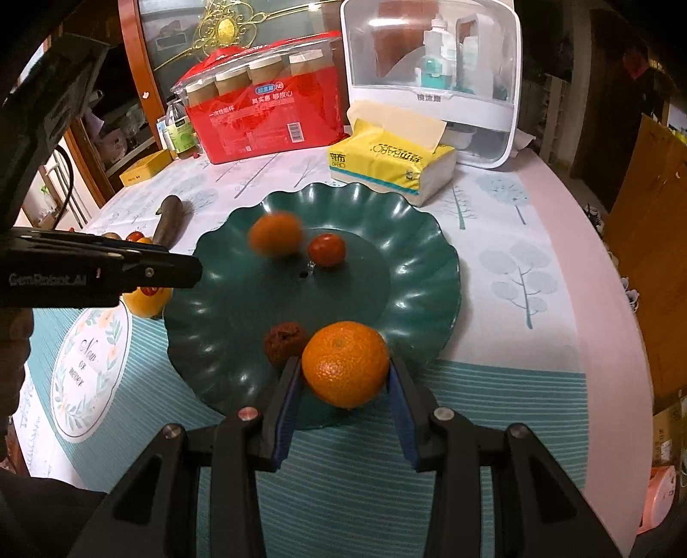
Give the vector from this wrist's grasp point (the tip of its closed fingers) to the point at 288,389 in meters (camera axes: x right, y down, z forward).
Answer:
(-0.021, -0.002, -0.040)

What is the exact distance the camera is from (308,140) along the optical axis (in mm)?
403

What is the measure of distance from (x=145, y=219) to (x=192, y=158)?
0.958 feet

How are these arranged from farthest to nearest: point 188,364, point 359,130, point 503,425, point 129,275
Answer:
point 359,130 > point 188,364 > point 503,425 > point 129,275

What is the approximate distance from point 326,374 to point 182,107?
2.466ft

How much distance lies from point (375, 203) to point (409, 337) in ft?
0.468

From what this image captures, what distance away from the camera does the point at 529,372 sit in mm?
146

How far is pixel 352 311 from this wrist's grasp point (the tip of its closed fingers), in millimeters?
62

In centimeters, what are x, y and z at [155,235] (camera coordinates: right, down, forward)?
(-24.4, -7.8, 26.9)

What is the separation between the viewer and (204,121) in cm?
35.0

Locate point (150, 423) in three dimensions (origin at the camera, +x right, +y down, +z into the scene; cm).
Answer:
(-15.4, 10.2, 14.7)

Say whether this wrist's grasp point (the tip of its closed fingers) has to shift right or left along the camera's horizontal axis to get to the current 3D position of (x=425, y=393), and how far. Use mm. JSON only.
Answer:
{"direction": "right", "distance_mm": 28}

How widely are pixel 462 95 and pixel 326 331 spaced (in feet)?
1.116

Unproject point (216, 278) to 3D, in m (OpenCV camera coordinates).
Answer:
(-0.118, -0.016, 0.221)

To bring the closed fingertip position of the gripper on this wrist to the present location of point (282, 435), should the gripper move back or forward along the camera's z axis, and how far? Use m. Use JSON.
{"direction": "back", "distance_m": 0.059}

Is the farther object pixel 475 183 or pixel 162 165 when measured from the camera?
pixel 162 165

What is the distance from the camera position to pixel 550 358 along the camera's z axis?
14.8cm

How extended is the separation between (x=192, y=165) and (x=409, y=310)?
608 mm

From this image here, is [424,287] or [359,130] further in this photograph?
[359,130]

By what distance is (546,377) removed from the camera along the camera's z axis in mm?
140

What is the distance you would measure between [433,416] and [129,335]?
28.2 centimetres

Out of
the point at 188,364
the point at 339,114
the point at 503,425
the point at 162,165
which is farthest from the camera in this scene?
the point at 162,165

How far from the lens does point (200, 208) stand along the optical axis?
0.332 meters

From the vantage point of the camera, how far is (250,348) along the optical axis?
0.178 metres

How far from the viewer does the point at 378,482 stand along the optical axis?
0.121 metres

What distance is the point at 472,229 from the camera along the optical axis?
0.779 feet

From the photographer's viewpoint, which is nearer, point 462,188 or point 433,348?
point 433,348
